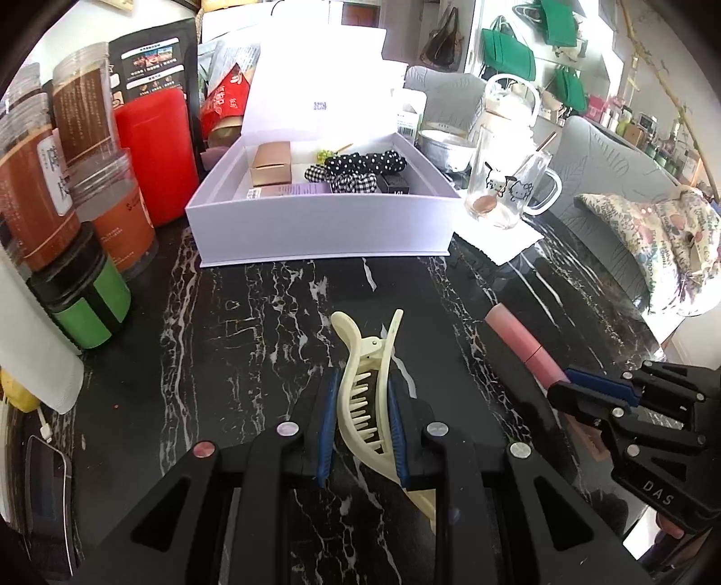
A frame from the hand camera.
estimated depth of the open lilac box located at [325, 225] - 0.204 m
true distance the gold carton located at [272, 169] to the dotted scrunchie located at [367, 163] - 0.105 m
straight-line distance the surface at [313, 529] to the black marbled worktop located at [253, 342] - 0.119 m
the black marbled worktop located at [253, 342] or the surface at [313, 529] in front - the surface at [313, 529]
